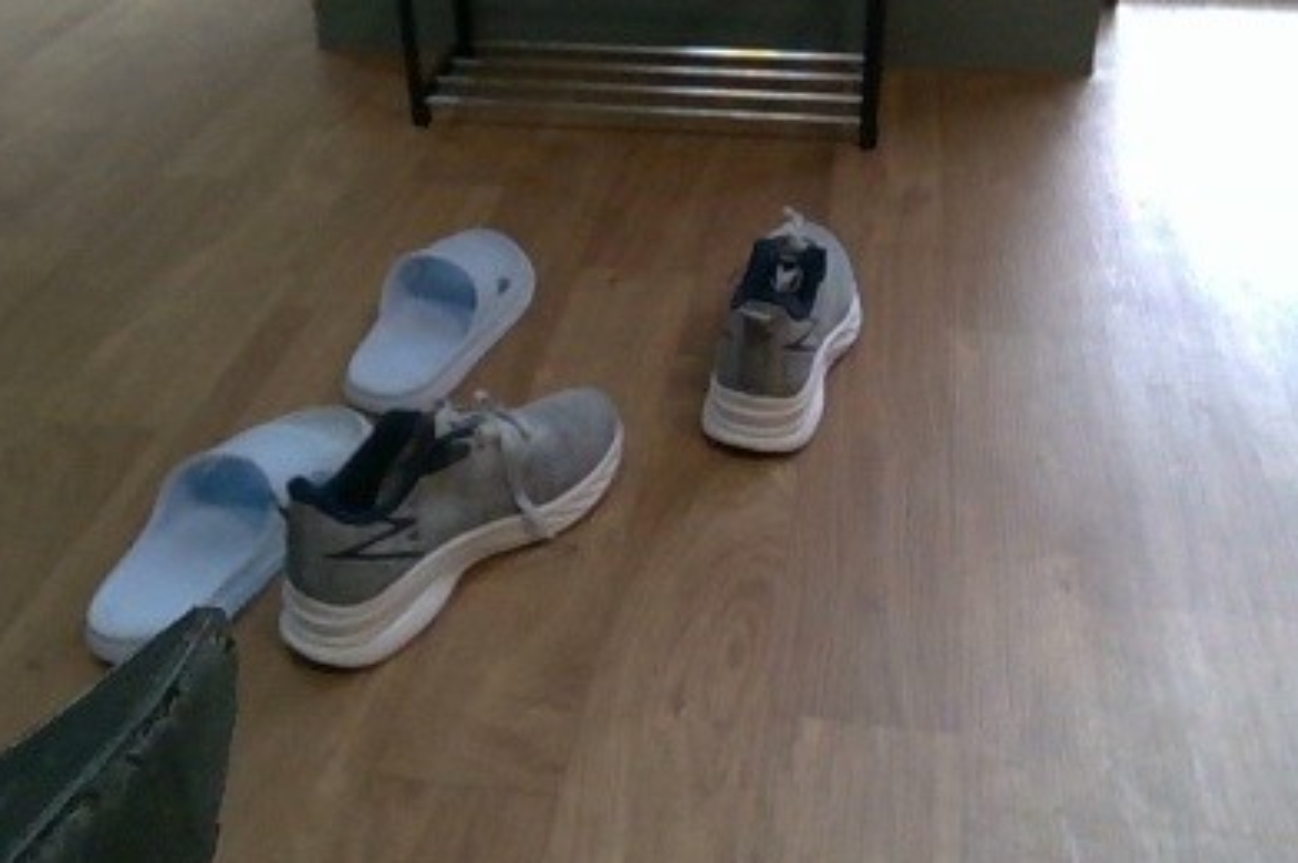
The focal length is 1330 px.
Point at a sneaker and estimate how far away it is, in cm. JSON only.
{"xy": [446, 492], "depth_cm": 84.3}
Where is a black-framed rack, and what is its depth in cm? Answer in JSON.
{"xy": [712, 81], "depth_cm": 161.9}
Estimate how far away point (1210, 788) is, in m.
0.715
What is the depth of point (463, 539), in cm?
84.9
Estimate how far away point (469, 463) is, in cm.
85.7
